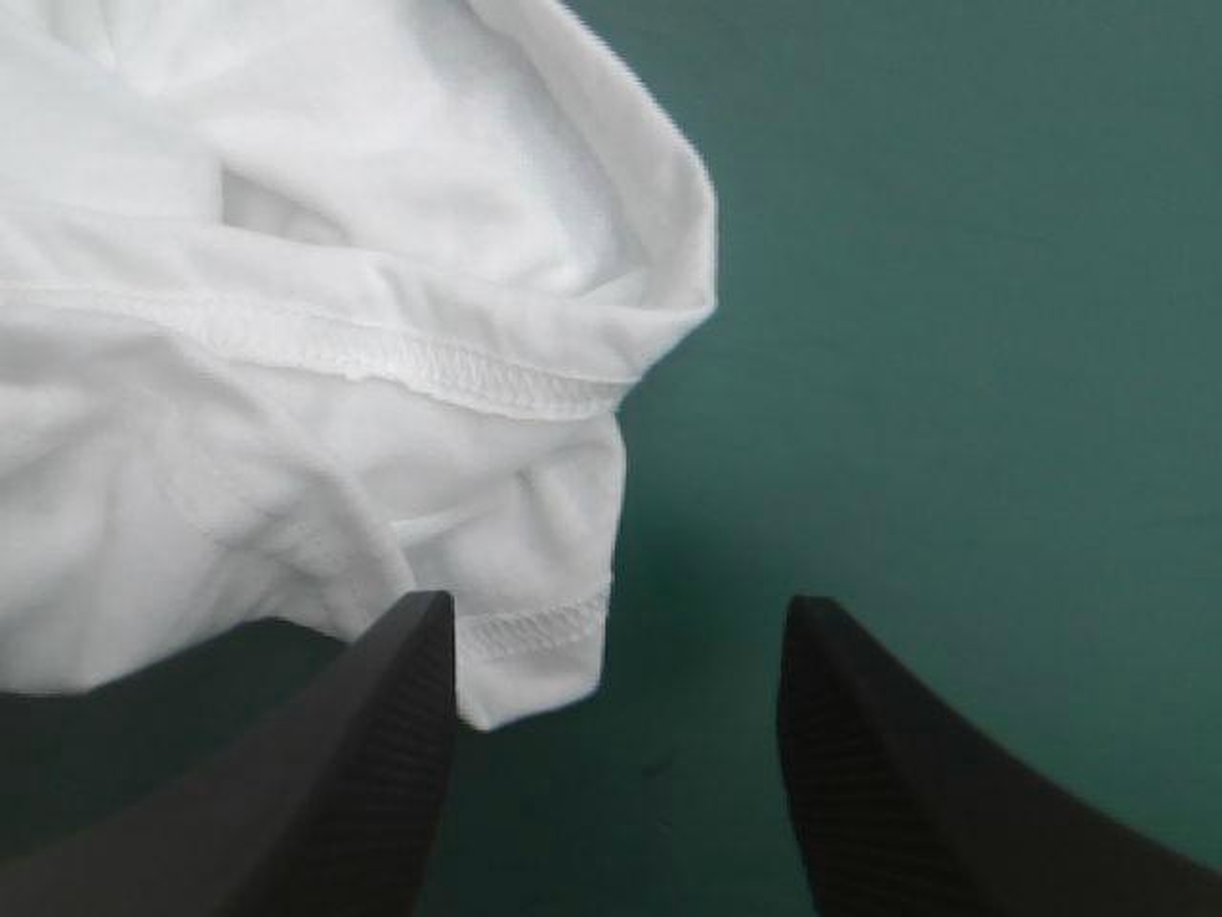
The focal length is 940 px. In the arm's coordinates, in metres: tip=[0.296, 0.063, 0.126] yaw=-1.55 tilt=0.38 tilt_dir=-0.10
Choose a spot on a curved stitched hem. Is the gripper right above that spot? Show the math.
Curved stitched hem: pixel (485, 639)
Going straight down, the gripper lands at: (604, 605)
Offset right in the picture ≈ -0.020 m
Offset up in the picture ≈ -0.006 m
Picture right, in the arm's axes = (cos(yaw), sin(yaw)) = (cos(-1.55), sin(-1.55)) = (0.021, -1.000)
Picture up, in the arm's axes = (-sin(yaw), cos(yaw)) = (1.000, 0.021)
Move = offset right × picture right + offset up × picture up = -0.020 × (0.021, -1.000) + (-0.006) × (1.000, 0.021) = (-0.006, 0.020) m
New position = tip + move = (0.296, 0.063) + (-0.006, 0.020) = (0.290, 0.083) m
Distance to move = √((-0.006)² + 0.020²) = 0.021 m
Lined up (within 0.02 m)? 0.021 ≥ 0.02, so no
